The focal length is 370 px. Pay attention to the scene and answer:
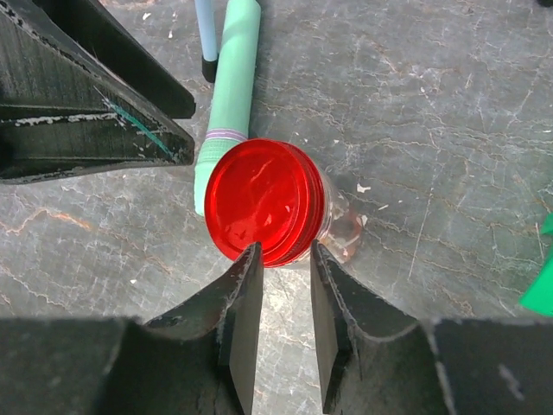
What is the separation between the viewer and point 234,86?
0.319 m

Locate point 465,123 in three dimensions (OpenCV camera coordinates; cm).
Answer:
(14.2, -6.3, 27.4)

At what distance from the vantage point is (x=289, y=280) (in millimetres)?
300

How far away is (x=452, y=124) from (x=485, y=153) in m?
0.033

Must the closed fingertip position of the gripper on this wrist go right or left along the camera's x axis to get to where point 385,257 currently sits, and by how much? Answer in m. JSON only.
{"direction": "right", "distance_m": 0.078}

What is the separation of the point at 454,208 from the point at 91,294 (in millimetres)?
337

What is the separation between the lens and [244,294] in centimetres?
9.3

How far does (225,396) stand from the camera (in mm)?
67

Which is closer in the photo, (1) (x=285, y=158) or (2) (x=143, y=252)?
(1) (x=285, y=158)

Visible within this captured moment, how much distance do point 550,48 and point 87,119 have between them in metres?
0.307

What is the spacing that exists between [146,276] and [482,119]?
0.313 m

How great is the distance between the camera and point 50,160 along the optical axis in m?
0.155

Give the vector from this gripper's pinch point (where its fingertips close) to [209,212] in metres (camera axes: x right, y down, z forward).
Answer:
(-0.038, -0.015, 0.042)

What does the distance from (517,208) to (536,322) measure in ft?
0.855

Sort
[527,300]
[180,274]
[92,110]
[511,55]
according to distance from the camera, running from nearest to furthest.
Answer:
1. [92,110]
2. [527,300]
3. [511,55]
4. [180,274]

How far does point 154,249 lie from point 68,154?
0.208 metres

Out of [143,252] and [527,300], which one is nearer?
[527,300]

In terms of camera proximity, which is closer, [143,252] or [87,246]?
[143,252]

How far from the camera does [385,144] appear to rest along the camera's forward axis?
293 mm

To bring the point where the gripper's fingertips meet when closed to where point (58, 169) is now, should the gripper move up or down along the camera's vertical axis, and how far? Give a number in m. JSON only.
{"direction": "up", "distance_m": 0.032}

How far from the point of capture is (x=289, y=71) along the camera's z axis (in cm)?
33.7

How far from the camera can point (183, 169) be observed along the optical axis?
0.358 m

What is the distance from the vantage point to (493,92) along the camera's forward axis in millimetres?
271

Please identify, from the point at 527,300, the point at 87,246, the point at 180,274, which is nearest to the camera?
the point at 527,300

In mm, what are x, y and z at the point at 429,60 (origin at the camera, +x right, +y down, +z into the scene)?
(123, -117, 293)

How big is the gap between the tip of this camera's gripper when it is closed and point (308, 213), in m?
0.025

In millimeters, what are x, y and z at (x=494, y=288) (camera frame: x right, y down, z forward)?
(148, 55, 247)
